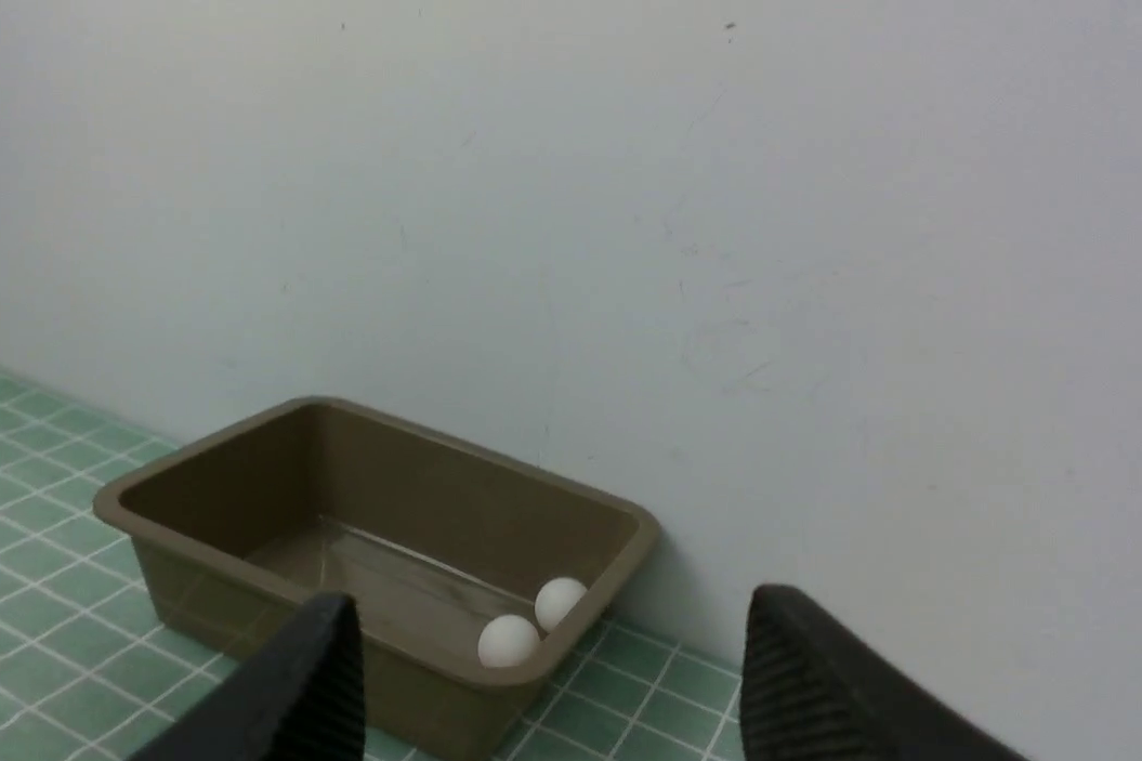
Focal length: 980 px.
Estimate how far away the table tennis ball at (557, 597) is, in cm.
60.6
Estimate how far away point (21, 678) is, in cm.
52.7
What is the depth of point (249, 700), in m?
0.089
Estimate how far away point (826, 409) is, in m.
0.580
